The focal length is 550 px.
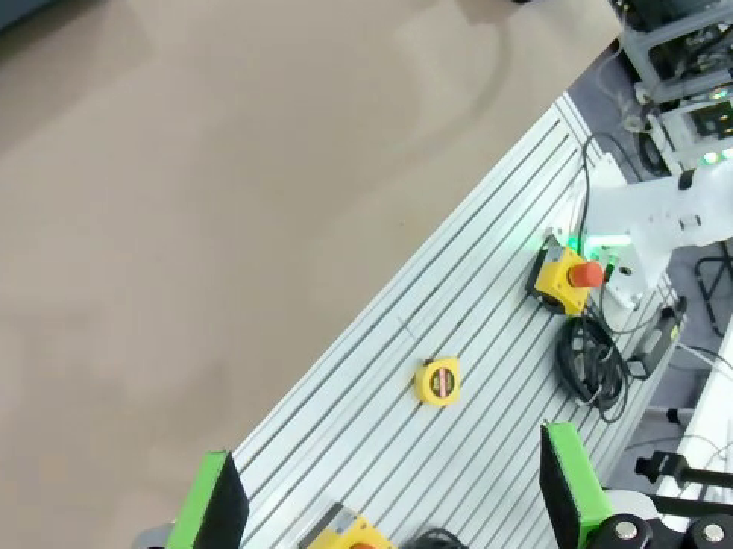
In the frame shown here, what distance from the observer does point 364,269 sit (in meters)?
0.509

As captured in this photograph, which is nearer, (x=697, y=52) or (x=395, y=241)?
(x=395, y=241)

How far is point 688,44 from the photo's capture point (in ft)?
7.222

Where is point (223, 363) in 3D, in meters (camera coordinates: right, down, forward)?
(-0.116, 0.071, 0.434)

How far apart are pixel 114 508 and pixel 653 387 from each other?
0.953 metres

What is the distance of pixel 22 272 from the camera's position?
1.174ft

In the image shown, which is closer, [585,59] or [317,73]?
[317,73]

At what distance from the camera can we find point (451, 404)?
0.721m

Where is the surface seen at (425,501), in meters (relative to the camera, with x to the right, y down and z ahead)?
(0.077, 0.299, 0.685)

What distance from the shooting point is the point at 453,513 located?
2.319 ft

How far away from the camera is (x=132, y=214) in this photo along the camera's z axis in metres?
0.406

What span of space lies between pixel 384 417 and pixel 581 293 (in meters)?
0.348

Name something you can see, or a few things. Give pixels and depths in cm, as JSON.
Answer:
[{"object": "ribbed metal deck", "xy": [472, 317], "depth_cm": 75.0}]

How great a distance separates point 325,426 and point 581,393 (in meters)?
0.423

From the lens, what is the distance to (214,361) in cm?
43.0

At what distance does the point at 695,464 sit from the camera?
2.783ft

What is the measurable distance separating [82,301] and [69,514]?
0.547 feet

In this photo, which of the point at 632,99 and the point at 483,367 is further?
the point at 632,99
